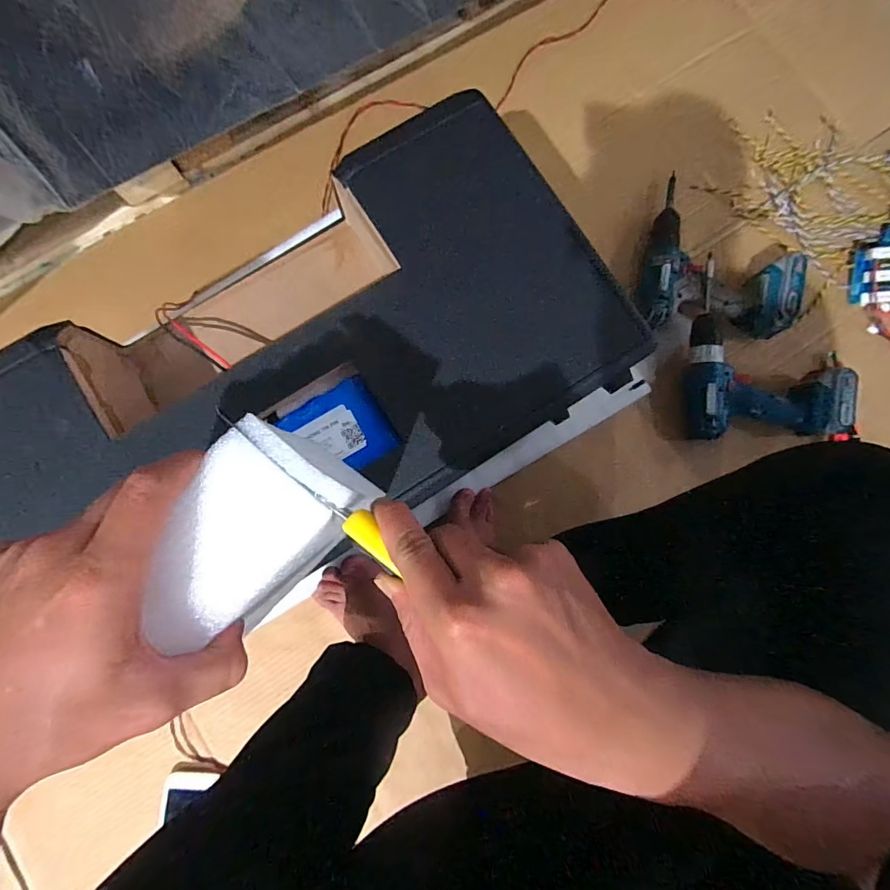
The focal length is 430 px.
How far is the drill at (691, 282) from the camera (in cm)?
65.2
